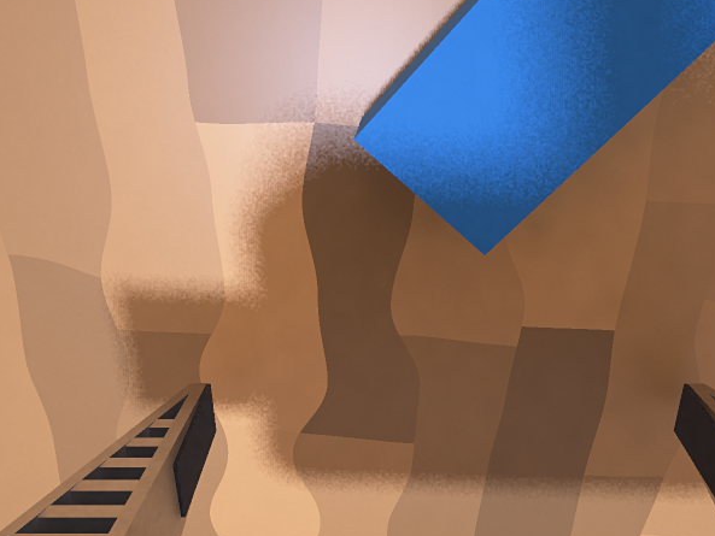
d(the spot at pixel (x=236, y=520), the block near (x=537, y=88)):
9.4 centimetres
sensor-to-spot at pixel (x=133, y=320) distance:
11.0 centimetres
d(the spot at pixel (x=214, y=66), the spot at pixel (x=133, y=320)):
4.3 centimetres
